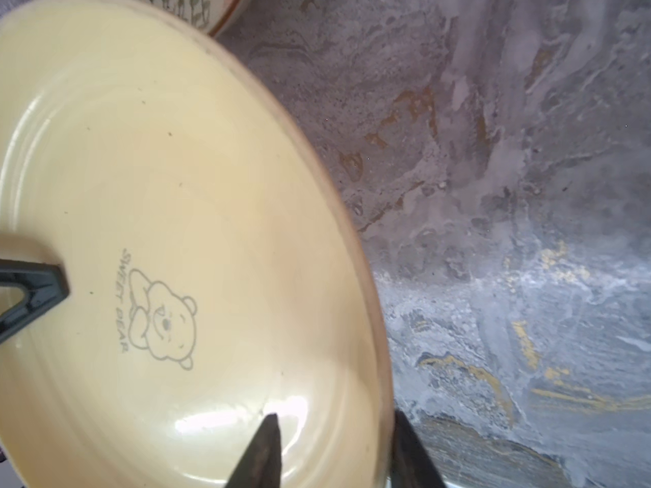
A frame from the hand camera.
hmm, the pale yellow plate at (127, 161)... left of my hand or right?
Left.
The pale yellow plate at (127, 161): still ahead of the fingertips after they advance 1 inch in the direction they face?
Yep.
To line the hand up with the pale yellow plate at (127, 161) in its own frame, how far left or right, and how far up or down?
0.075 m left, then 0.053 m up.
